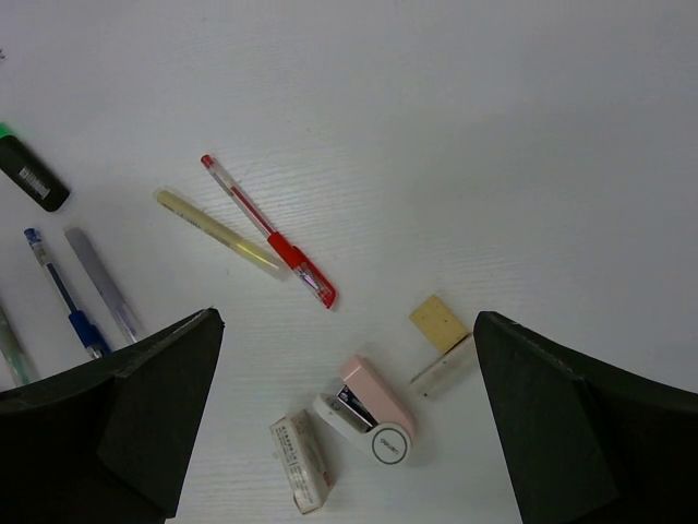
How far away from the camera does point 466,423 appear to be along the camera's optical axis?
26.7cm

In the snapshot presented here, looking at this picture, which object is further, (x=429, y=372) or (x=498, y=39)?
(x=498, y=39)

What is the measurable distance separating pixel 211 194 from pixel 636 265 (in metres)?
0.289

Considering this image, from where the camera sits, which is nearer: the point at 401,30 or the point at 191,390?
the point at 191,390

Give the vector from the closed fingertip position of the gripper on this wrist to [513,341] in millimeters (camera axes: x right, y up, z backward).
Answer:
(45, -1, 35)

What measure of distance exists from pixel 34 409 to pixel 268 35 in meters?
0.328

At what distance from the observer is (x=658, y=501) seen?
0.210 ft

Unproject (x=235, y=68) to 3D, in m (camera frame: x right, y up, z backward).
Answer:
(-0.085, 0.148, -0.329)

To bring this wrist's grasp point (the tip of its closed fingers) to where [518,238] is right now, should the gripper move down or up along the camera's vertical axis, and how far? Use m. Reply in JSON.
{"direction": "up", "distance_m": 0.035}

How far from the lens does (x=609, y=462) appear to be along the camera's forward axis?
0.073 meters

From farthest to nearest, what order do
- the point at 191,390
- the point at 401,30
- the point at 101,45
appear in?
the point at 101,45 → the point at 401,30 → the point at 191,390

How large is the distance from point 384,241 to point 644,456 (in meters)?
0.231

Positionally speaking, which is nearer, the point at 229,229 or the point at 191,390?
the point at 191,390

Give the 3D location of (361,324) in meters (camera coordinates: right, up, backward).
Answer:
(0.011, -0.043, -0.287)

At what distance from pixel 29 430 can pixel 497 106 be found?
299mm

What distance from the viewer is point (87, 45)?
1.177 ft

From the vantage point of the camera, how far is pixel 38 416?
0.209ft

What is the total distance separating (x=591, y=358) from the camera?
0.319 ft

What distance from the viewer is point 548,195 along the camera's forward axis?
0.900 feet

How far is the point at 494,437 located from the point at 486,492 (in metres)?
0.034

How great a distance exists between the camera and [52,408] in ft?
0.220

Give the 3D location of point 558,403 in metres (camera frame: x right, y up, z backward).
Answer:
(0.045, -0.030, -0.090)

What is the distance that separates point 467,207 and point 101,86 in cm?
30.9

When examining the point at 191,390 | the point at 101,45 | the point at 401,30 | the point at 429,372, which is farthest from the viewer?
the point at 101,45

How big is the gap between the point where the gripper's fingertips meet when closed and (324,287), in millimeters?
142

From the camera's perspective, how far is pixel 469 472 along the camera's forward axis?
0.263m

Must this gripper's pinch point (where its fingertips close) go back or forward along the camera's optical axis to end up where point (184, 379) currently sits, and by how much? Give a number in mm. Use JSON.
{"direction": "back", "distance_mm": 30}
